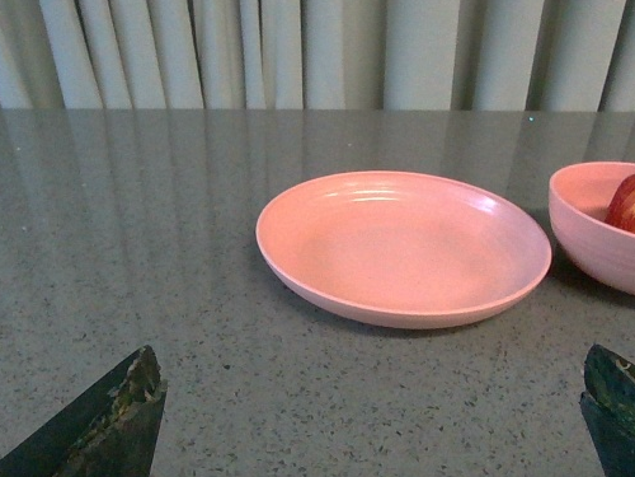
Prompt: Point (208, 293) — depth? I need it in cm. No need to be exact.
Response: Its depth is about 32 centimetres.

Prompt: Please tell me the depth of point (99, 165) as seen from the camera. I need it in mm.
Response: Somewhere near 525 millimetres.

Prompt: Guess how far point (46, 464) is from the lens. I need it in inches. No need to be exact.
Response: Roughly 3 inches from the viewpoint.

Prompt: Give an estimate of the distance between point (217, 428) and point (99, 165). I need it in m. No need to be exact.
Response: About 0.38 metres.

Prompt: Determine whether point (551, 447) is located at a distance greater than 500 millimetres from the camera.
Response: no

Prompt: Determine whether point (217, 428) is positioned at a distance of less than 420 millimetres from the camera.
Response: yes

